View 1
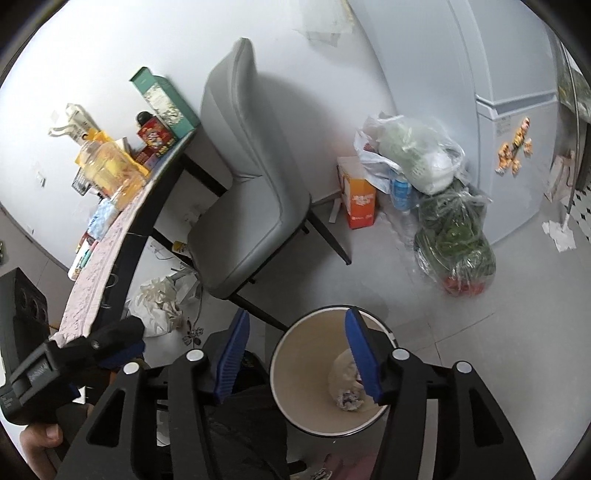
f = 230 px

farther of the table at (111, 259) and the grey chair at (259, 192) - The grey chair
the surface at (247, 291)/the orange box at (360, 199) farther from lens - The surface at (247, 291)
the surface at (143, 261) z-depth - 129.9 cm
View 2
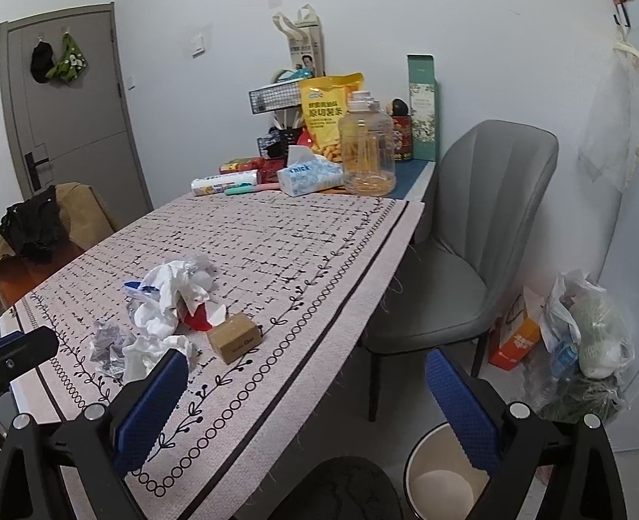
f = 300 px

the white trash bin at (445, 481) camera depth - 54.0 cm
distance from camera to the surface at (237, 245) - 50.1 cm
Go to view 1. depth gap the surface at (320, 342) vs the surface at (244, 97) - 10.2 cm
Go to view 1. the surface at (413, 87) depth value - 50.9 cm
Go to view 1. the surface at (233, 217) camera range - 73.4 cm
